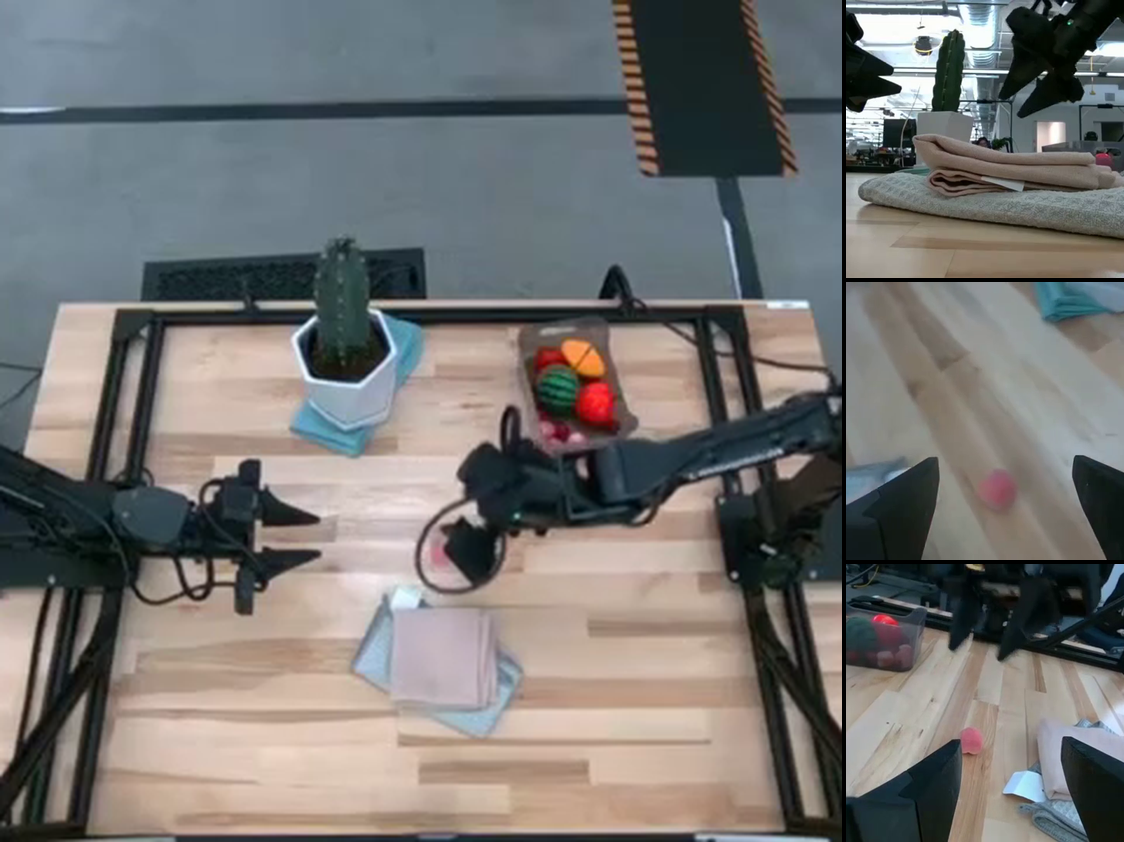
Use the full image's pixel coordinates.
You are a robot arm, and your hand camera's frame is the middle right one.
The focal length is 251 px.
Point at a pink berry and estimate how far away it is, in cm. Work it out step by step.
Position in the image: (997, 488)
Edges: (986, 477), (1012, 505)
Size in the image = √((1012 − 986)² + (505 − 477)²) = 38 px
Physical size ≈ 3.4 cm
Distance from the camera = focal length × physical size / size in the image = 251 × 3.4 / 38 = 22.5 cm
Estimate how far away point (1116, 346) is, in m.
0.248
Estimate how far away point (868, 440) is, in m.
0.275
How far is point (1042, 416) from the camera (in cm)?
24.0
